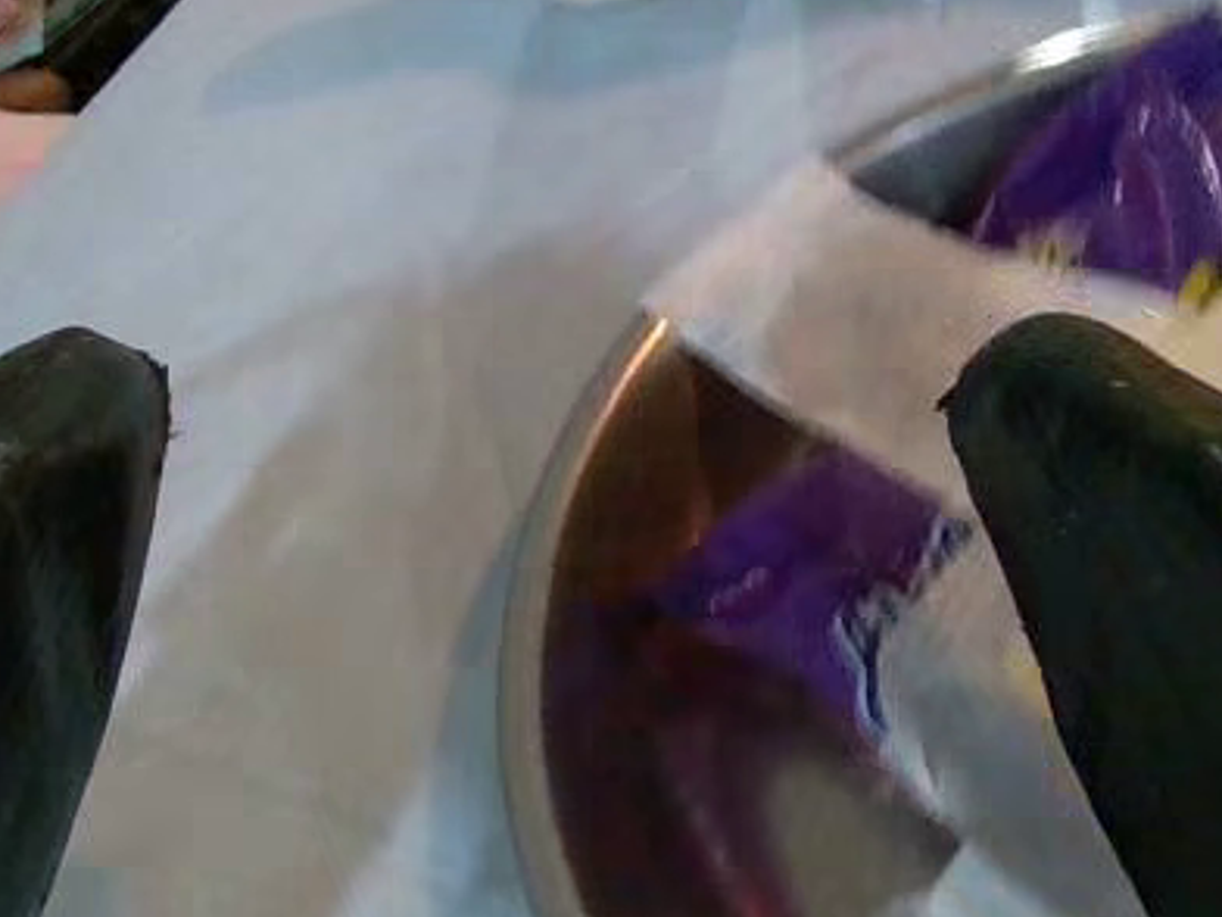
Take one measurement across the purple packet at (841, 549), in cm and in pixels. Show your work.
True size ≈ 2.6 cm
Edges: (767, 663), (890, 475)
Apparent size = √((890 - 767)² + (663 - 475)²) = 225 px
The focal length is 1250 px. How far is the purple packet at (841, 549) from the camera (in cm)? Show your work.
Distance = focal length × true size / apparent size = 1250 × 2.6 / 225 = 14.4 cm
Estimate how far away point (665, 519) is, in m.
0.173
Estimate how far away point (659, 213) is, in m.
0.256
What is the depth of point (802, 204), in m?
0.184
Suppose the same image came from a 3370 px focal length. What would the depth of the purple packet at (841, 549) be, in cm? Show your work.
Distance = focal length × true size / apparent size = 3370 × 2.6 / 225 = 38.9 cm
